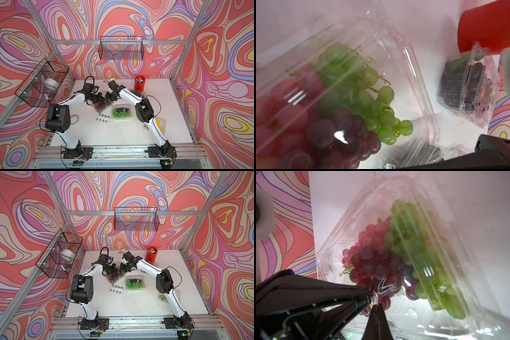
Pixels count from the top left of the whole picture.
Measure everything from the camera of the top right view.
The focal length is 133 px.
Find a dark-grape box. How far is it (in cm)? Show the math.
Location: (469, 84)
Endpoints: (461, 116), (479, 43)
Span in the image = √((479 − 461)² + (116 − 43)²) = 75 px
Actual span ≈ 13.6 cm
Distance = focal length × actual span ÷ span in the image = 133 × 13.6 ÷ 75 = 24.1 cm
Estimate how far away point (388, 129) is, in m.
0.149
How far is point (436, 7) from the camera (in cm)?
24.8
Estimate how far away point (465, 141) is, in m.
0.442
